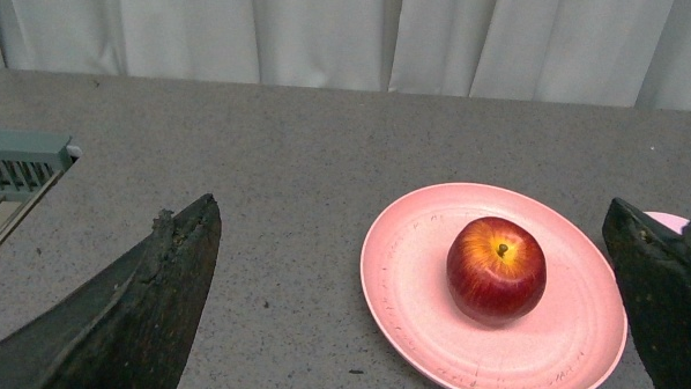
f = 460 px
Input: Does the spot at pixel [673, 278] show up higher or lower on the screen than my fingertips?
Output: lower
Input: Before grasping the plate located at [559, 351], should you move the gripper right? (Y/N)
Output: Y
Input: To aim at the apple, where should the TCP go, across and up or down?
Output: right 8.9 centimetres, down 19.7 centimetres
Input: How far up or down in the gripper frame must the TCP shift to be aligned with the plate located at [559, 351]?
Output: down 27.1 centimetres
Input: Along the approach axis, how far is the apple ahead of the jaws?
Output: roughly 17.2 centimetres
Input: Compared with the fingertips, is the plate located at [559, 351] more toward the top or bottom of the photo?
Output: bottom
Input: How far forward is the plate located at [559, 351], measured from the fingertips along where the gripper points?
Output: roughly 14.8 centimetres
